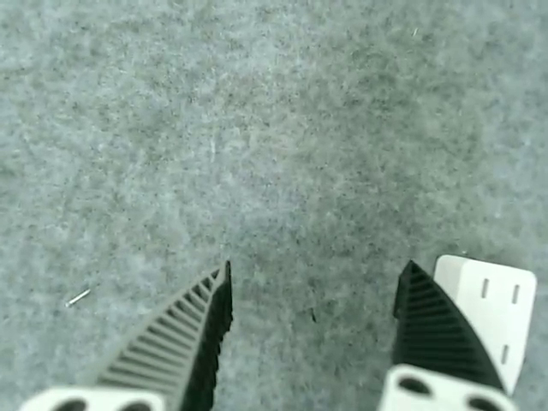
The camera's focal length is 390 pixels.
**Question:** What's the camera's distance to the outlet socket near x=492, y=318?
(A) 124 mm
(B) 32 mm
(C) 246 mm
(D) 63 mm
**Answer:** (A)

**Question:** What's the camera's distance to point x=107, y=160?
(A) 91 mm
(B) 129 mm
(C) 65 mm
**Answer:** (B)

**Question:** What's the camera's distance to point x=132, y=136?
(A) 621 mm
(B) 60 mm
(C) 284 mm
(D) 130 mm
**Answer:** (D)

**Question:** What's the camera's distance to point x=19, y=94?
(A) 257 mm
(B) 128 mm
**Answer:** (B)

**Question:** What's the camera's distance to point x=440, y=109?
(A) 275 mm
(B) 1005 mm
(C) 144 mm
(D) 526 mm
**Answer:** (C)

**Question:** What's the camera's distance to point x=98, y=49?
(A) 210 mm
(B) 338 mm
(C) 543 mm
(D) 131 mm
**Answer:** (D)

